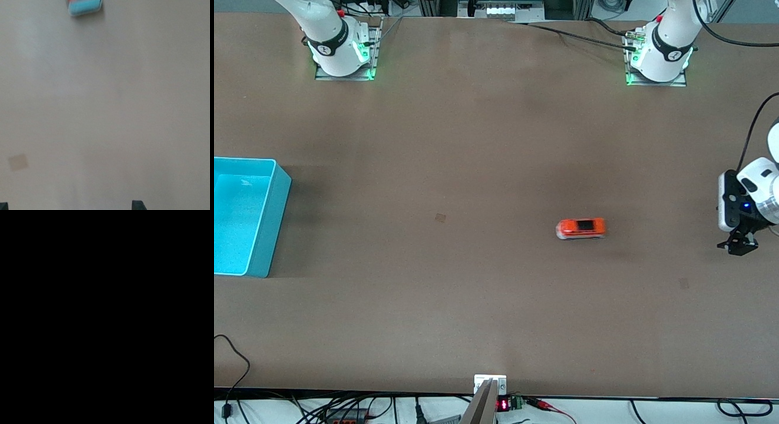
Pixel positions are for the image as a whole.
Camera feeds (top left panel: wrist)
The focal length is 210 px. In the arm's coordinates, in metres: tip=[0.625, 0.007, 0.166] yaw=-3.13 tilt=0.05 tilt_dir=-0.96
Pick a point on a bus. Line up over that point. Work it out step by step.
Bus: pixel (85, 5)
Spot straight below the gripper: (80, 160)
Offset right in the picture ≈ 0.012 m
Offset up in the picture ≈ 0.242 m
Picture right, in the arm's axes = (cos(yaw), sin(yaw)) = (cos(-3.13), sin(-3.13)) = (-1.000, -0.012)
Picture up, in the arm's axes = (-sin(yaw), cos(yaw)) = (0.012, -1.000)
Move = offset right · picture right + offset up · picture up = 0.012 · (-1.000, -0.012) + 0.242 · (0.012, -1.000) = (-0.009, -0.242) m
New position = tip + move = (0.625, 0.007) + (-0.009, -0.242) = (0.616, -0.235) m
Length of the move = √((-0.009)² + (-0.242)²) = 0.242 m
Lined up to begin with (within 0.02 m)? 0.242 ≥ 0.02, so no
